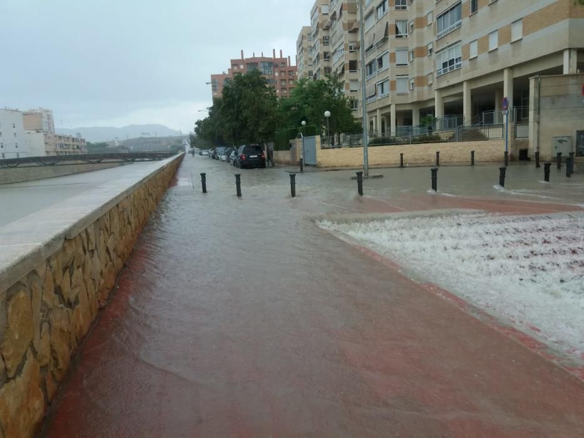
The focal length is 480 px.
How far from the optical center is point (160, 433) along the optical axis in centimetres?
275

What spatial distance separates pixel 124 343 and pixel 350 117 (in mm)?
38061

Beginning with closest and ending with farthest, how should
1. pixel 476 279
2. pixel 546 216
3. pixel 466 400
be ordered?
pixel 466 400, pixel 476 279, pixel 546 216

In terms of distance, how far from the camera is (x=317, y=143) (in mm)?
31328

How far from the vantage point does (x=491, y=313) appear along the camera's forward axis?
4.67m

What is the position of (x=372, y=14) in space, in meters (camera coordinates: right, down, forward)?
(8.75, -22.39, 52.75)

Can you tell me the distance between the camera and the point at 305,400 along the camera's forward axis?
3072mm

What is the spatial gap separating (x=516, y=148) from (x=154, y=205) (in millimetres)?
23728

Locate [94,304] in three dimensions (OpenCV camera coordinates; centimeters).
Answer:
(-181, 79, 444)

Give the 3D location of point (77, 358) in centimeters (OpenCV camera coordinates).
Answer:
(-161, 105, 363)

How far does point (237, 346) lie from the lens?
387 cm

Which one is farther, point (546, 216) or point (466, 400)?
point (546, 216)

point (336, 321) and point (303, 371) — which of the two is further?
point (336, 321)

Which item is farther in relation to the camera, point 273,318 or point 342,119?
point 342,119

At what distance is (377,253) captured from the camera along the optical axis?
23.8 feet

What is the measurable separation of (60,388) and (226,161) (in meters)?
53.7

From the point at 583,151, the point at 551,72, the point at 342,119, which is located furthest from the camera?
the point at 342,119

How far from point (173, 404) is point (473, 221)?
7572 mm

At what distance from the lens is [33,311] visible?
9.19 feet

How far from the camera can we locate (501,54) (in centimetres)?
3038

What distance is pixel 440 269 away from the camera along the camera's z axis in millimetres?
6316

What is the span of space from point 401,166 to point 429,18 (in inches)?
838

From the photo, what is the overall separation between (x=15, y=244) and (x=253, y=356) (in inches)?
71.6
